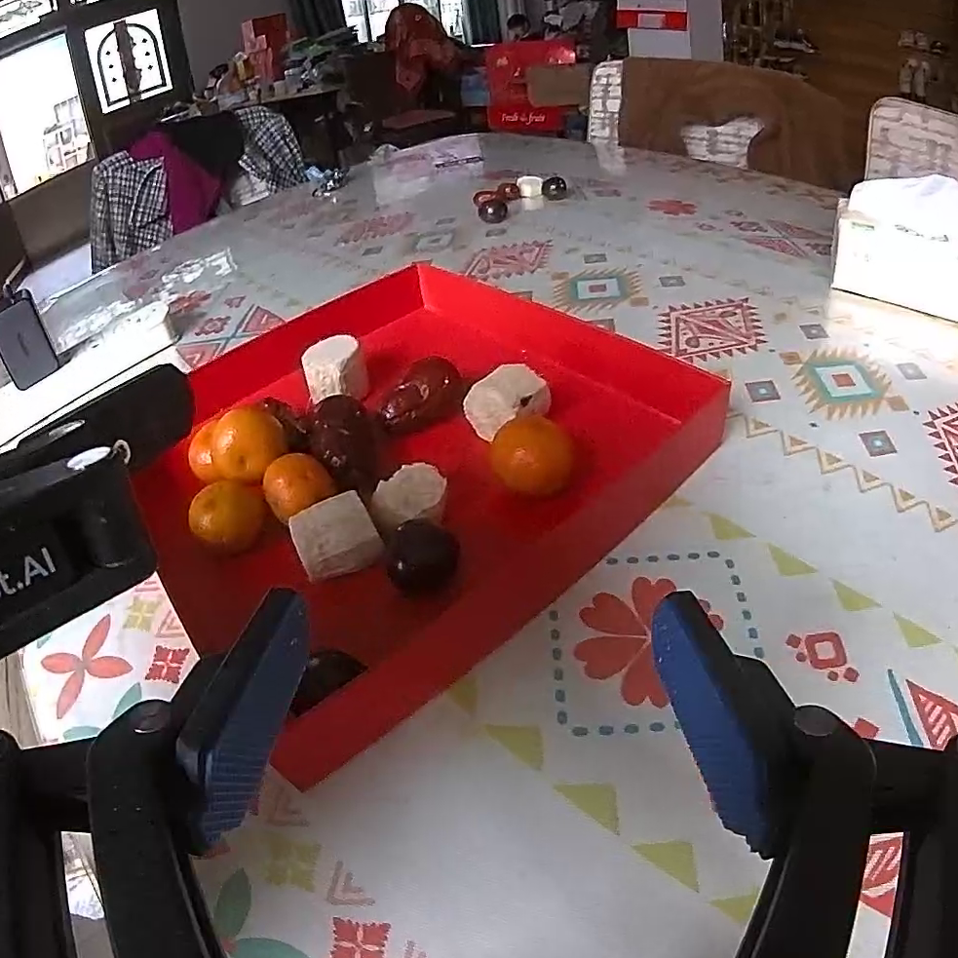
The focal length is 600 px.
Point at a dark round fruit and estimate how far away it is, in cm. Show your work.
Pixel: (425, 556)
Opposite edges: (422, 520), (422, 593)
Apparent span = 593 − 520 = 73 px
Actual span ≈ 2.7 cm
Distance = focal length × actual span / apparent span = 600 × 2.7 / 73 = 22.2 cm
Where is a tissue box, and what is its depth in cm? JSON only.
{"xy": [950, 279], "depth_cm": 31.8}
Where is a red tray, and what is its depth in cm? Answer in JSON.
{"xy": [641, 415], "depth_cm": 28.7}
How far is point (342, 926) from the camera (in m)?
0.13
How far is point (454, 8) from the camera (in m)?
5.43
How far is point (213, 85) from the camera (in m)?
3.90
